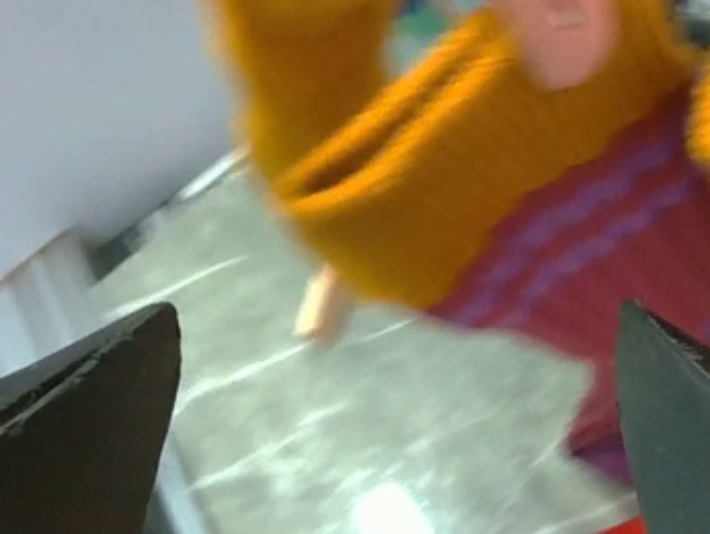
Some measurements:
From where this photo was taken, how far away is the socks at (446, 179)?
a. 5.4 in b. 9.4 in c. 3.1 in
a. 5.4 in
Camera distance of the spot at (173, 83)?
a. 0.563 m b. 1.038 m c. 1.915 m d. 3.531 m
a. 0.563 m
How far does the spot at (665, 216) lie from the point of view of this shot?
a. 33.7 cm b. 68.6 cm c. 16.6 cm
c. 16.6 cm
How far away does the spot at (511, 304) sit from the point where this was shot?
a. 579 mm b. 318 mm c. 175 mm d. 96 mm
c. 175 mm
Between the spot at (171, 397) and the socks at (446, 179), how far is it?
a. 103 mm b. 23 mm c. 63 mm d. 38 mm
c. 63 mm
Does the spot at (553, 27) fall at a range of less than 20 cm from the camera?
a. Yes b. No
a. Yes
